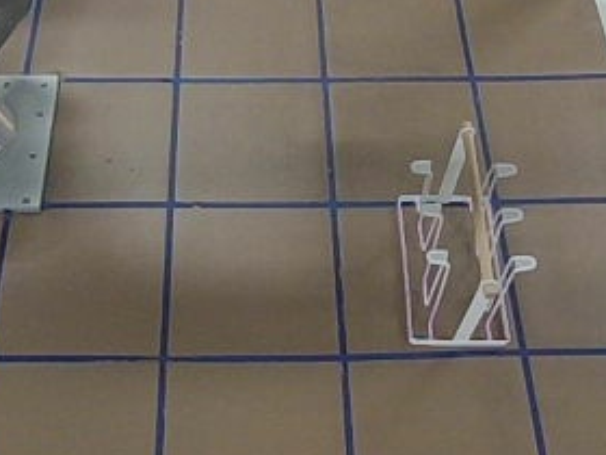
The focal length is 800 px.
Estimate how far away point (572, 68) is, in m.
1.306
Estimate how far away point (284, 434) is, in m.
1.013
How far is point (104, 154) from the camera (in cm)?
122.9
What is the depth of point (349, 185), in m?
1.196
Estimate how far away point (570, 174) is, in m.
1.205
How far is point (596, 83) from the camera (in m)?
1.295
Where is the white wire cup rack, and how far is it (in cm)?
(457, 276), 111.7 cm
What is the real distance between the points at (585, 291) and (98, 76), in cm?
81.4
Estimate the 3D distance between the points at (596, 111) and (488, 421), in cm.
55.5
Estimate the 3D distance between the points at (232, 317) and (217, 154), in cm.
27.4
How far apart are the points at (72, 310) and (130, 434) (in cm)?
19.6
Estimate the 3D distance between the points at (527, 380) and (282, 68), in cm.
62.0
